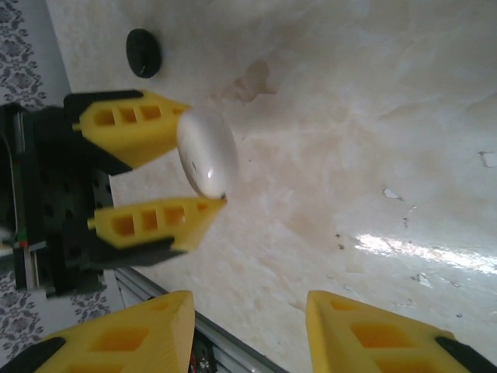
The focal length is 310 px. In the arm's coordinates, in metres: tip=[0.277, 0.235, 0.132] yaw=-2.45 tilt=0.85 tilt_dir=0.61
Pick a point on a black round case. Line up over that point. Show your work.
Black round case: pixel (144, 53)
Spot straight below the gripper: (414, 198)
Gap right in the image ≈ -0.272 m
Gap up in the image ≈ 0.080 m
Image right, in the arm's axes = (cos(yaw), sin(yaw)) = (cos(-2.45), sin(-2.45)) = (-0.770, -0.638)
Image up, in the arm's axes = (-sin(yaw), cos(yaw)) = (0.638, -0.770)
Move = gap right × image right + gap up × image up = -0.272 × (-0.770, -0.638) + 0.080 × (0.638, -0.770) = (0.260, 0.112) m
Target = tip + move = (0.277, 0.235) + (0.260, 0.112) = (0.537, 0.347) m
Length of the move = √(0.260² + 0.112²) = 0.283 m
Lined up before moving (within 0.02 m)? 0.283 ≥ 0.02, so no
